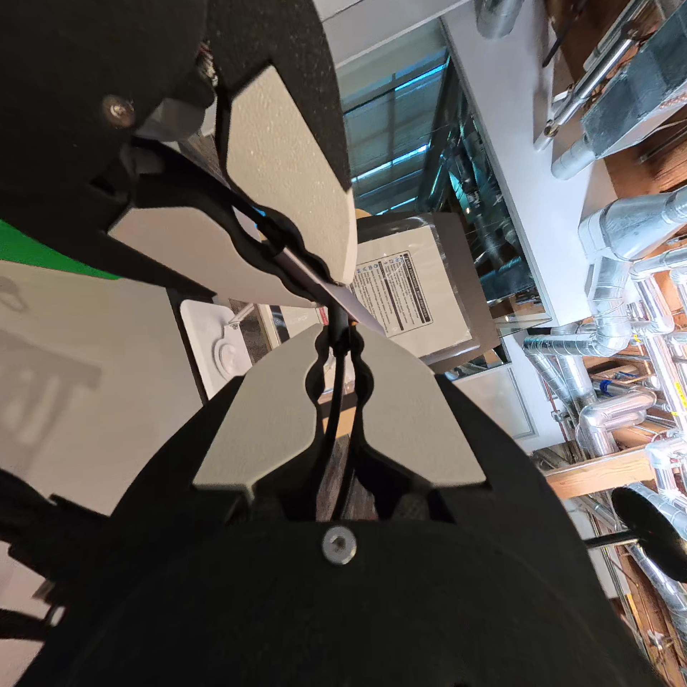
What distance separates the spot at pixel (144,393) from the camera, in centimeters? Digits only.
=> 34.5
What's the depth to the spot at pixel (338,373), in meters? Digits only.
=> 0.137
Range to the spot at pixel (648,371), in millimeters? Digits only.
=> 2885
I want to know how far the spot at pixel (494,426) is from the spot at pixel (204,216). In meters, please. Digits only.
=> 0.104
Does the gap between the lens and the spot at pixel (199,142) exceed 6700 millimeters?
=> no
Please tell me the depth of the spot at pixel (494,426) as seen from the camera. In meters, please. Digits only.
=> 0.078
